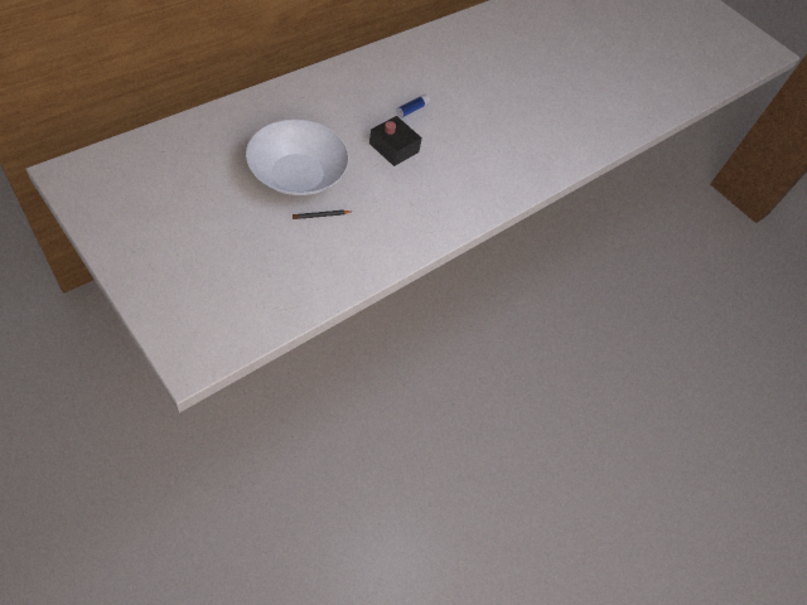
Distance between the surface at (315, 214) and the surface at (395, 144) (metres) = 0.204
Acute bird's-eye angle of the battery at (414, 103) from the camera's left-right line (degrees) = 42
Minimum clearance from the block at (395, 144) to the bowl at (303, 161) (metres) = 0.067
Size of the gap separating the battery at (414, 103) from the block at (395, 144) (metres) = 0.035
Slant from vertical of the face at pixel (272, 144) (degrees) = 47
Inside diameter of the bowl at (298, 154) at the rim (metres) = 0.169
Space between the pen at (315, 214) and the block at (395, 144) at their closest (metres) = 0.138
